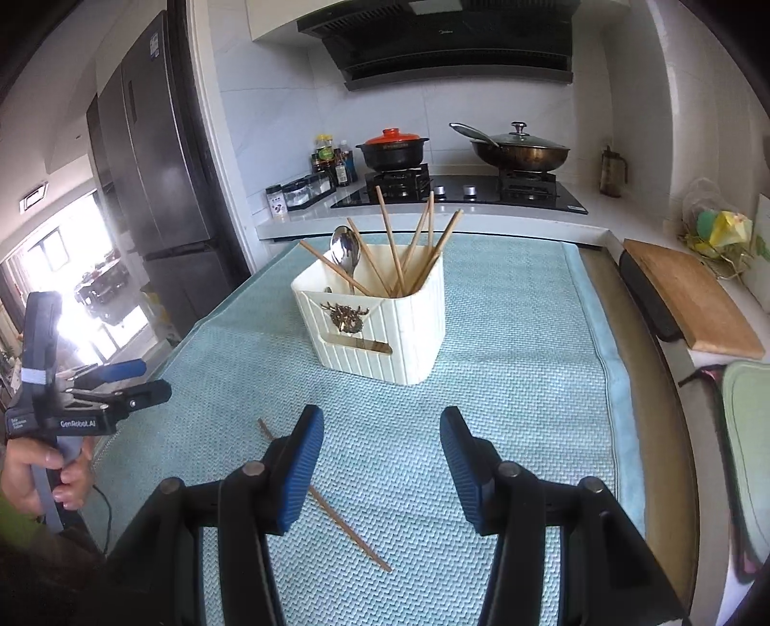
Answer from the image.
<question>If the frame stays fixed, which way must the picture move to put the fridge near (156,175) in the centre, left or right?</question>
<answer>right</answer>
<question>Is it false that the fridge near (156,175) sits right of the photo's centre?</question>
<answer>yes</answer>
